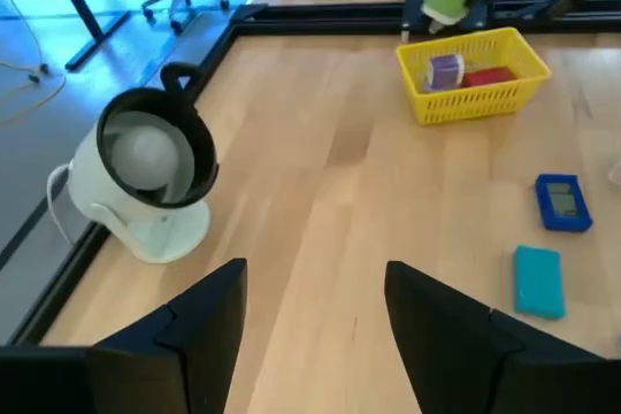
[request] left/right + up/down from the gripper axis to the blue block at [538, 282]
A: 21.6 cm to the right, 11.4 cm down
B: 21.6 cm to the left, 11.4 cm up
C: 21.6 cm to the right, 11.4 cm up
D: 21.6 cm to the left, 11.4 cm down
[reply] A
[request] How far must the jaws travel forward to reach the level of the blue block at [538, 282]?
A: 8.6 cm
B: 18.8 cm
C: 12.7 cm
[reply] B
